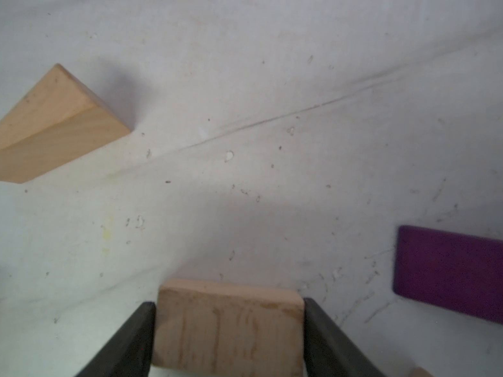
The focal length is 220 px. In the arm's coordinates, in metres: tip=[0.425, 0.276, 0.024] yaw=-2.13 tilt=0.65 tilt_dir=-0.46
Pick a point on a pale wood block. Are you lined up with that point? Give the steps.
Pale wood block: pixel (228, 335)
Spot straight below the gripper: (226, 313)
Error right in the image ≈ 0.001 m
Error up in the image ≈ -0.003 m
Image right, in the arm's axes = (cos(yaw), sin(yaw)) = (cos(-2.13), sin(-2.13)) = (-0.531, -0.848)
Image up, in the arm's axes = (-sin(yaw), cos(yaw)) = (0.848, -0.531)
Move = error right * image right + error up * image up = 0.001 * (-0.531, -0.848) + (-0.003) * (0.848, -0.531) = (-0.003, 0.001) m
Target = tip + move = (0.425, 0.276) + (-0.003, 0.001) = (0.422, 0.277) m
Length of the move = sqrt((-0.003)^2 + 0.001^2) = 0.003 m
Lined up (within 0.02 m)? 0.003 < 0.02, so yes
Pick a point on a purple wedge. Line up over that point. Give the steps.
Purple wedge: pixel (468, 277)
Spot straight below the gripper: (226, 313)
Error right in the image ≈ 0.096 m
Error up in the image ≈ 0.016 m
Image right, in the arm's axes = (cos(yaw), sin(yaw)) = (cos(-2.13), sin(-2.13)) = (-0.531, -0.848)
Image up, in the arm's axes = (-sin(yaw), cos(yaw)) = (0.848, -0.531)
Move = error right * image right + error up * image up = 0.096 * (-0.531, -0.848) + 0.016 * (0.848, -0.531) = (-0.037, -0.090) m
Target = tip + move = (0.425, 0.276) + (-0.037, -0.090) = (0.388, 0.186) m
Length of the move = sqrt((-0.037)^2 + (-0.090)^2) = 0.097 m
Lined up before the move (within 0.02 m)? 0.097 >= 0.02, so no
